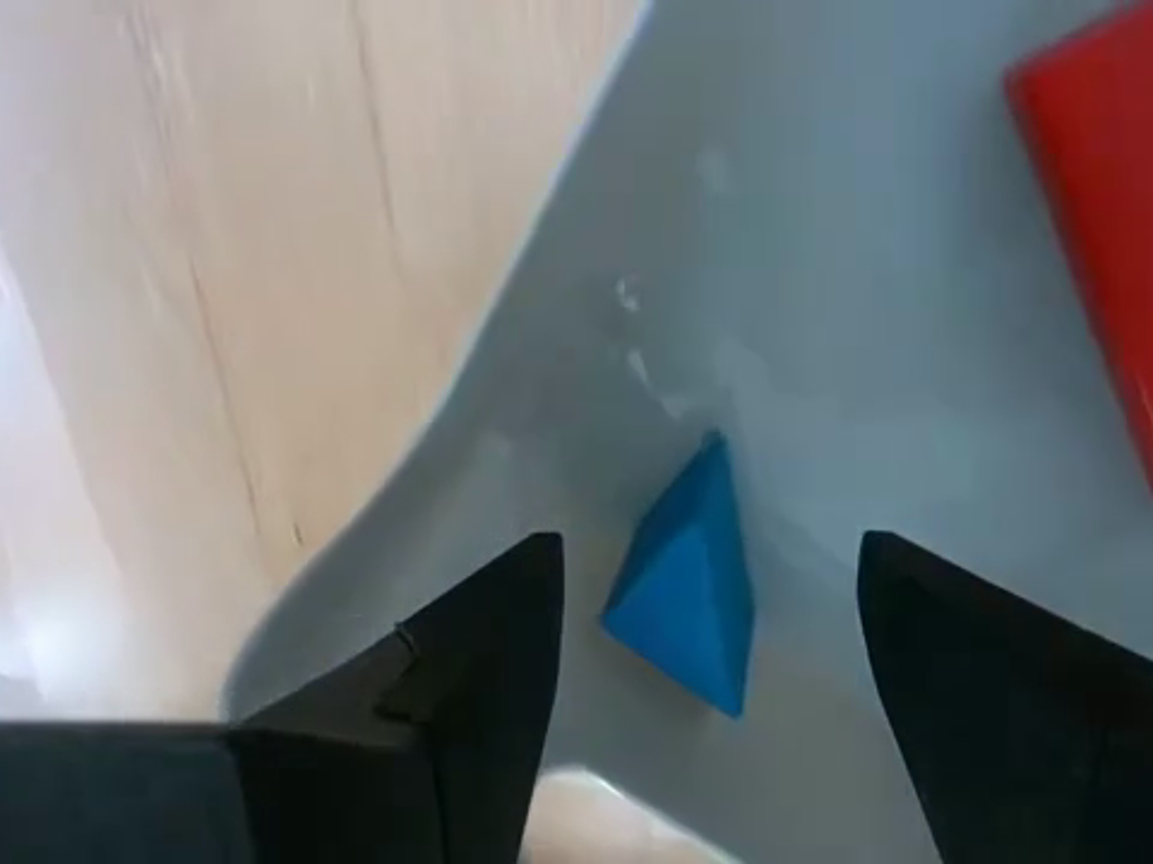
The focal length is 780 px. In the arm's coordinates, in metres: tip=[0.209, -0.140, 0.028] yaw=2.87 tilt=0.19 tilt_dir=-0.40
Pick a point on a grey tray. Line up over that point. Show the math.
Grey tray: at (865, 265)
Going straight down, the gripper lands at: (727, 462)
Gap right in the image ≈ 0.024 m
Gap up in the image ≈ 0.038 m
Image right, in the arm's axes = (cos(yaw), sin(yaw)) = (cos(2.87), sin(2.87)) = (-0.963, 0.268)
Image up, in the arm's axes = (-sin(yaw), cos(yaw)) = (-0.268, -0.963)
Move = gap right × image right + gap up × image up = 0.024 × (-0.963, 0.268) + 0.038 × (-0.268, -0.963) = (-0.033, -0.030) m
New position = tip + move = (0.209, -0.140) + (-0.033, -0.030) = (0.176, -0.170) m
Distance to move = √((-0.033)² + (-0.030)²) = 0.045 m
Already lined up (within 0.02 m)? 0.045 ≥ 0.02, so no
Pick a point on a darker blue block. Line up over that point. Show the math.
Darker blue block: at (688, 577)
Going straight down, the gripper lands at: (727, 462)
Gap right in the image ≈ -0.006 m
Gap up in the image ≈ -0.017 m
Image right, in the arm's axes = (cos(yaw), sin(yaw)) = (cos(2.87), sin(2.87)) = (-0.963, 0.268)
Image up, in the arm's axes = (-sin(yaw), cos(yaw)) = (-0.268, -0.963)
Move = gap right × image right + gap up × image up = -0.006 × (-0.963, 0.268) + (-0.017) × (-0.268, -0.963) = (0.010, 0.015) m
New position = tip + move = (0.209, -0.140) + (0.010, 0.015) = (0.219, -0.125) m
Distance to move = √(0.010² + 0.015²) = 0.018 m
Already lined up (within 0.02 m)? 0.018 < 0.02, so yes
